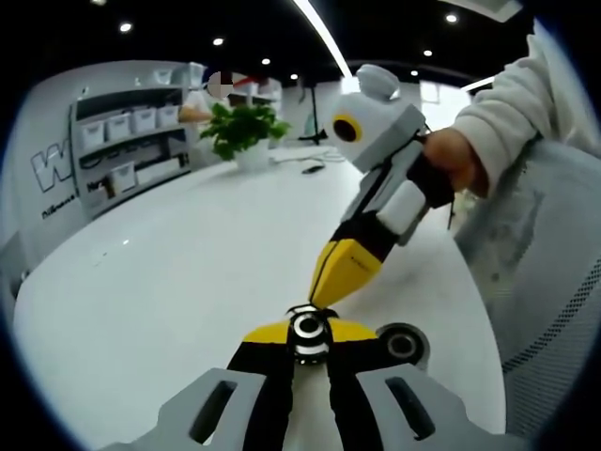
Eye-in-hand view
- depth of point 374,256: 11.7 cm.
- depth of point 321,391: 9.5 cm.
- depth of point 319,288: 12.0 cm.
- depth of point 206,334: 13.5 cm.
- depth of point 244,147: 68.4 cm.
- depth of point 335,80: 392.5 cm.
